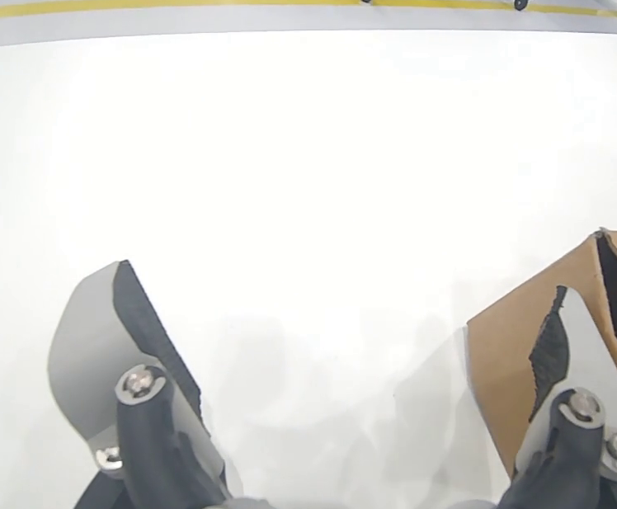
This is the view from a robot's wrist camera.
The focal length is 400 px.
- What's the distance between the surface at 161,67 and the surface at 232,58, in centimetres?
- 4.7 cm.
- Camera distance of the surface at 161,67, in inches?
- 10.7 in.
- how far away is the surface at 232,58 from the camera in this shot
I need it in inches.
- 11.3 in.
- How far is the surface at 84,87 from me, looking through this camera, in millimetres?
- 249 mm.
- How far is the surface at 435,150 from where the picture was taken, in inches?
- 10.1 in.
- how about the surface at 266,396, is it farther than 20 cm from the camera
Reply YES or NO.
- NO.
